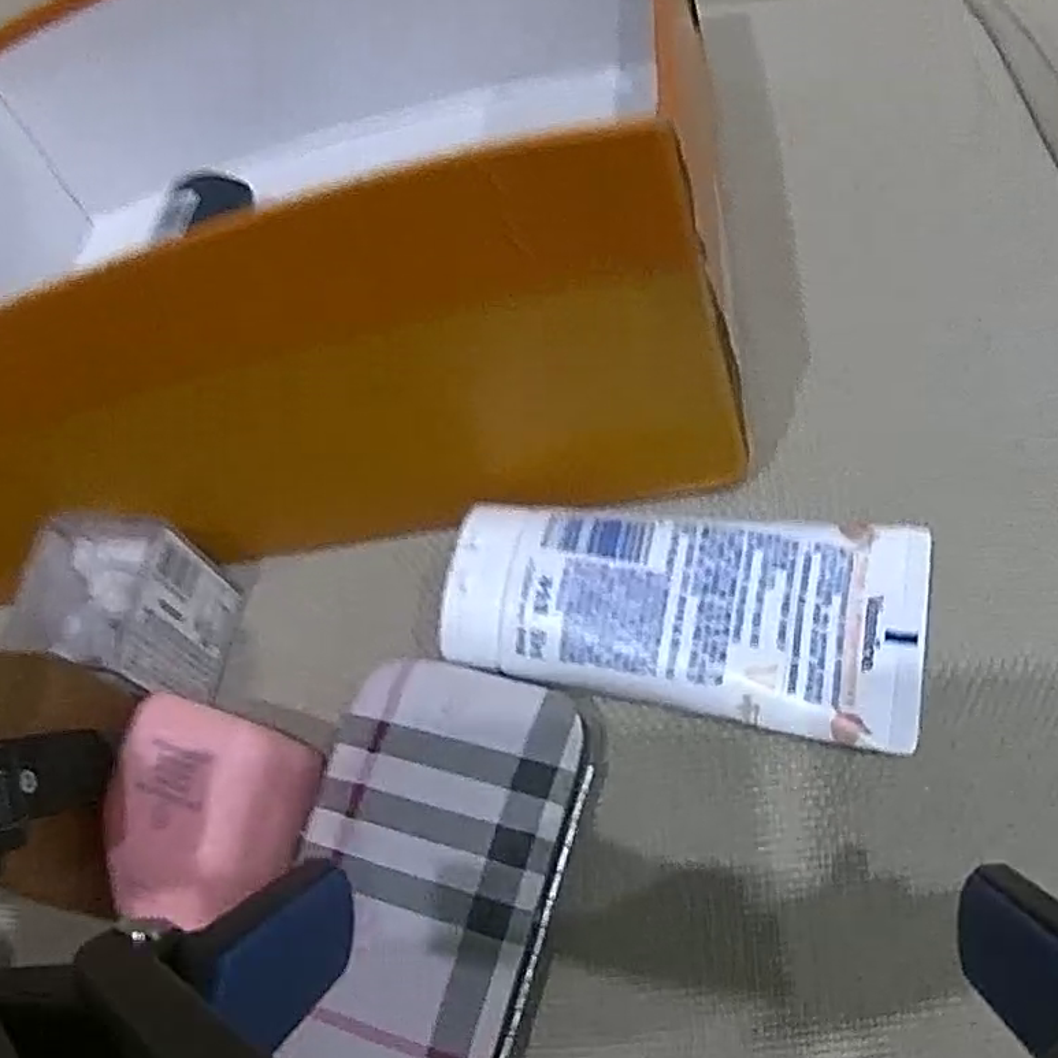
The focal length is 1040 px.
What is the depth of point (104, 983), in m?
0.076
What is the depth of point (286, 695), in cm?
27.1
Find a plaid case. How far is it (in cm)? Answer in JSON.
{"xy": [459, 832], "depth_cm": 21.5}
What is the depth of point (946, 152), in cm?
34.0
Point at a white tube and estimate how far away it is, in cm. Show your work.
Position in the image: (691, 620)
Endpoints: (439, 610), (928, 642)
Size in pixels = √((928 - 439)² + (642 - 610)²) = 490 px
Physical size ≈ 11.3 cm
Depth = focal length × physical size / size in pixels = 1040 × 11.3 / 490 = 24.0 cm
